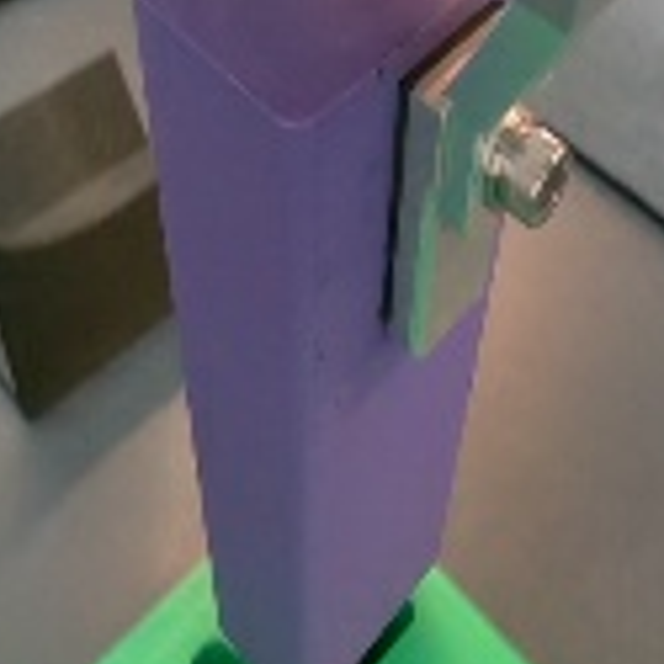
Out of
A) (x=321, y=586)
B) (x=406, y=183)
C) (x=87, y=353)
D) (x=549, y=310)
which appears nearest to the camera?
(x=406, y=183)

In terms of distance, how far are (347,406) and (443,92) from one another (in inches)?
2.01

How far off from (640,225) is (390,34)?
0.334 m

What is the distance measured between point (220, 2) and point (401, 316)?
5.2cm

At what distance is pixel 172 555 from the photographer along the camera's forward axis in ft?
1.025

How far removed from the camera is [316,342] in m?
0.142

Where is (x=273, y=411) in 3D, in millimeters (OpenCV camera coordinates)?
(-11, 11, 152)

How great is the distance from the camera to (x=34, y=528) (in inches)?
12.43

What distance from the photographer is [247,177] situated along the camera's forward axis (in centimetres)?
12.6

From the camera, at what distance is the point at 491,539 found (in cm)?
32.0

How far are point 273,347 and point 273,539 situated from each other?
0.143 feet

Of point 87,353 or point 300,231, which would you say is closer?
point 300,231

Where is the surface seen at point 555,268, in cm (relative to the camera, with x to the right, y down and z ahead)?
(10.8, -2.3, 40.5)

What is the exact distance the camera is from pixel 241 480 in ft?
0.560

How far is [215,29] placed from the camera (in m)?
0.120

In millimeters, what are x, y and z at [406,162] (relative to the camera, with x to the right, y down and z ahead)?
(12, -20, 136)

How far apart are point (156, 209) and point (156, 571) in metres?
0.112

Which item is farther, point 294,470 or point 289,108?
point 294,470

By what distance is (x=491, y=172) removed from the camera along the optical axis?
13.2 cm

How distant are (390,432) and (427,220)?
0.047 meters

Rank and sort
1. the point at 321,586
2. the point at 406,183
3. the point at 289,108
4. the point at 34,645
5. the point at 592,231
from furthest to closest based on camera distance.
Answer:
the point at 592,231, the point at 34,645, the point at 321,586, the point at 406,183, the point at 289,108

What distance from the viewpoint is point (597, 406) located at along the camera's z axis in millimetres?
358

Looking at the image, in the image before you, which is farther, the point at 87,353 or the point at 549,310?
the point at 549,310
